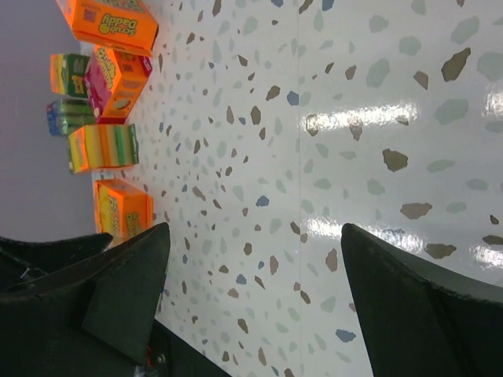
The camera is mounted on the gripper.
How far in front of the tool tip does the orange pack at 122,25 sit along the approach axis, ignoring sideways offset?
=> 344 mm forward.
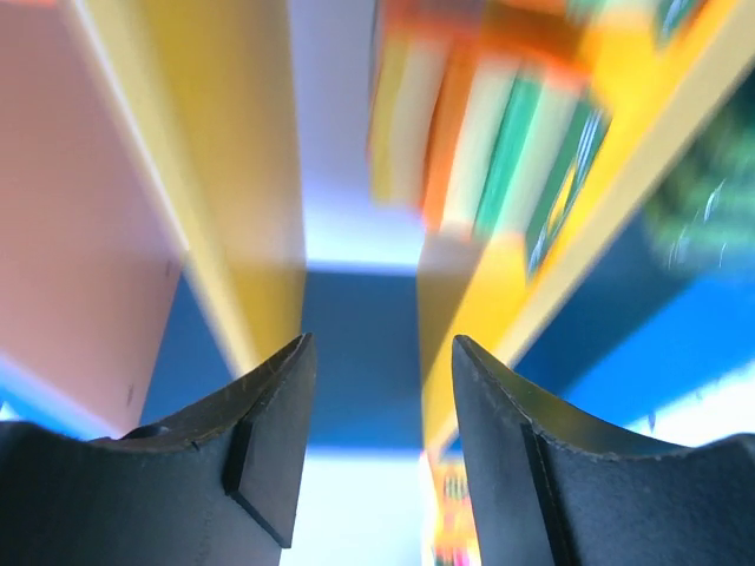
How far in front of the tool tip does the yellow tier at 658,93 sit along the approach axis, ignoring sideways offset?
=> 38 mm forward.
